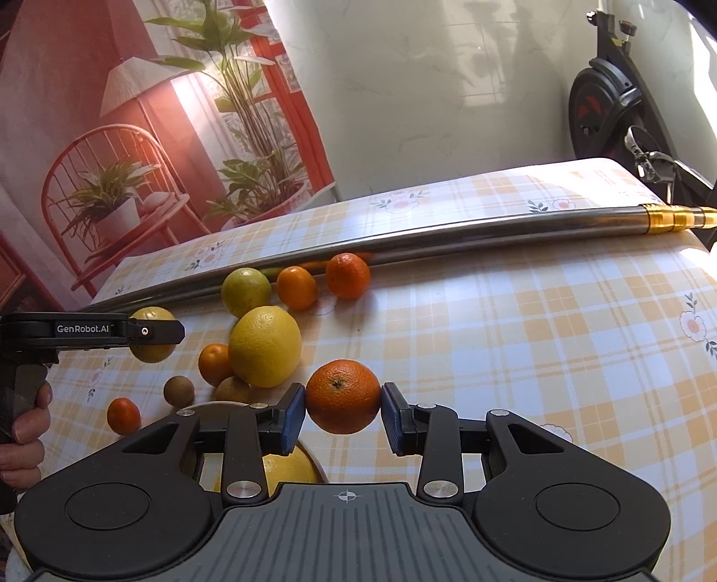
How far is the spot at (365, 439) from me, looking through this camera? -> 205 mm
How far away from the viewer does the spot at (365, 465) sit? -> 192 mm
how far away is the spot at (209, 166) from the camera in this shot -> 899 mm
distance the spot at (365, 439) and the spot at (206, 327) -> 219 mm
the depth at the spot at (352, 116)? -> 1160 mm
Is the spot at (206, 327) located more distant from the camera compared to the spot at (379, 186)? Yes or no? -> No
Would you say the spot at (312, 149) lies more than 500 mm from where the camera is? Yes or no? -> Yes
